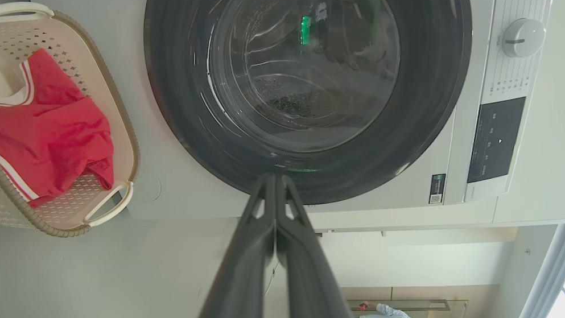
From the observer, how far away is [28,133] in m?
0.362

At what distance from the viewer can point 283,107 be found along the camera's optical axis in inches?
19.50

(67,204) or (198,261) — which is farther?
(198,261)

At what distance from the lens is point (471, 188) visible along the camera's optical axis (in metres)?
0.493

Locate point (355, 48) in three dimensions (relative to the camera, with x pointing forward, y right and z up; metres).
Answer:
(0.440, 0.117, 0.175)

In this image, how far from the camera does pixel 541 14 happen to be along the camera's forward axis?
358mm

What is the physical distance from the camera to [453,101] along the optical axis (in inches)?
15.47

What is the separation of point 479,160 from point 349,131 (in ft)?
0.733

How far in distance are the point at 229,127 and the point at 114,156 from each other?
209 millimetres

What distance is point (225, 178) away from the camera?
48.7cm

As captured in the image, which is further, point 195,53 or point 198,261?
point 198,261

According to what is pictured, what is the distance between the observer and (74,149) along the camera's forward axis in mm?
412

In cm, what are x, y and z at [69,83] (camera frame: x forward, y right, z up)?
(42.3, -33.4, 11.9)

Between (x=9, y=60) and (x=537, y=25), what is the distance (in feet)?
2.425

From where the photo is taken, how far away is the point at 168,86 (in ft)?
1.397

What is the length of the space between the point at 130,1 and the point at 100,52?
9.7 centimetres

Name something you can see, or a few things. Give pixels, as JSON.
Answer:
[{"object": "glass bowl", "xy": [306, 50]}]
